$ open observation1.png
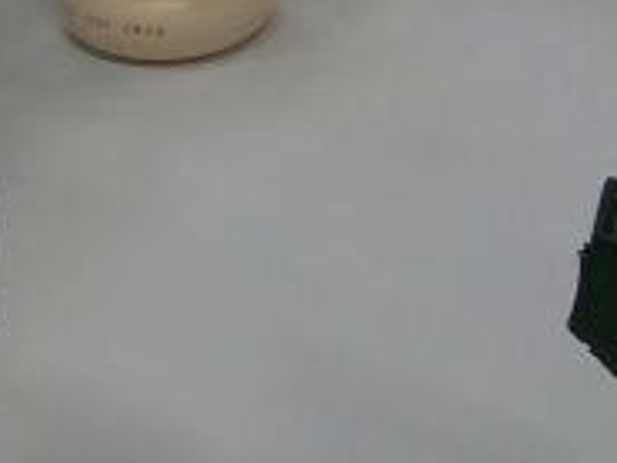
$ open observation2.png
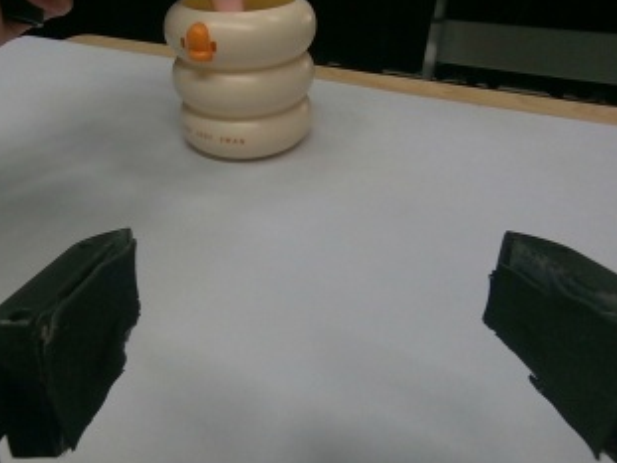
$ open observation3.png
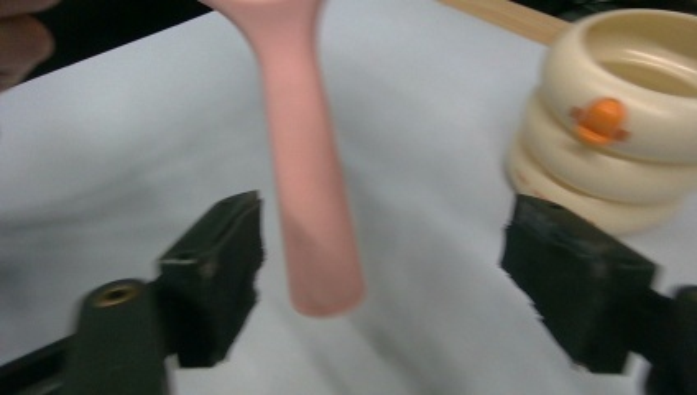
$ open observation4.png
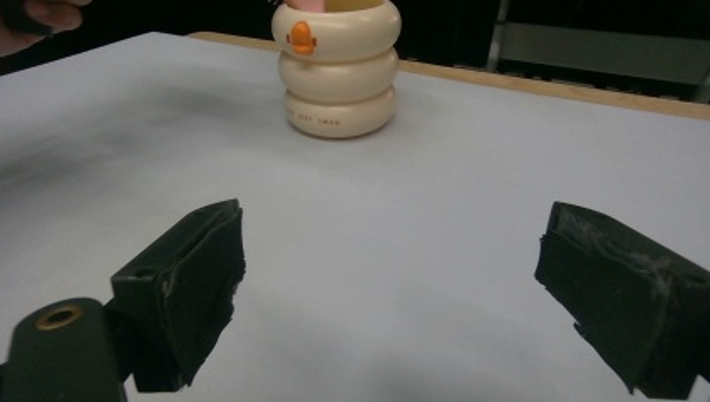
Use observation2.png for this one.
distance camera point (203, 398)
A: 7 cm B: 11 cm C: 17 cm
C: 17 cm
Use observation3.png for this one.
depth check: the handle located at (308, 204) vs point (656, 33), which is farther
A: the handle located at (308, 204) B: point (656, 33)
B: point (656, 33)
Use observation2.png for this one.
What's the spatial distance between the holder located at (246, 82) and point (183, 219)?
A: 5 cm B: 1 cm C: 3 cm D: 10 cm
D: 10 cm
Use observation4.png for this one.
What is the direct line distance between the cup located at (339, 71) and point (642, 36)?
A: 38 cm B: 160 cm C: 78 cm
B: 160 cm
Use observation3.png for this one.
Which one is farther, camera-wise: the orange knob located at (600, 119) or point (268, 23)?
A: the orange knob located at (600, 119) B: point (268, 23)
A: the orange knob located at (600, 119)
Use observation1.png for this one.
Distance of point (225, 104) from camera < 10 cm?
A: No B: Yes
A: No
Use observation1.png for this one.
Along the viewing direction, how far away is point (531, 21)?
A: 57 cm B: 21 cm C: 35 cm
C: 35 cm
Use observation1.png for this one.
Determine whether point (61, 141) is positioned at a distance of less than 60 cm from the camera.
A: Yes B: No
A: Yes
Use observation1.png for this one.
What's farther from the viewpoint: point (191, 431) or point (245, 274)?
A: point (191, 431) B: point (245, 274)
B: point (245, 274)
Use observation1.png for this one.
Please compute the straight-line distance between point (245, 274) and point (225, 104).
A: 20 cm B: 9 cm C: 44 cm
B: 9 cm
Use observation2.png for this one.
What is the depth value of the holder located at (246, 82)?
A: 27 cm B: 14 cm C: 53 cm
A: 27 cm
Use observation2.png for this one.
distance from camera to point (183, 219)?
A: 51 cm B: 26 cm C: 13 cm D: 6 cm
B: 26 cm
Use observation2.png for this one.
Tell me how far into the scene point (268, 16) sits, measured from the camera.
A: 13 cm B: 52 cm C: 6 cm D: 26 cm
D: 26 cm
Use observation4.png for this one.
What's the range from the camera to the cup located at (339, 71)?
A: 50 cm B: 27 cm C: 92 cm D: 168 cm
B: 27 cm
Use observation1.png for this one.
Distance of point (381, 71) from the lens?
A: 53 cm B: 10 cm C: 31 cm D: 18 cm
C: 31 cm
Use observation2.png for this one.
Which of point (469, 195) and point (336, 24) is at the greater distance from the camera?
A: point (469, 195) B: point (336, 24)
B: point (336, 24)
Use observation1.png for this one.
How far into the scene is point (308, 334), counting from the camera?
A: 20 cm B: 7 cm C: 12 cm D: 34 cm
A: 20 cm
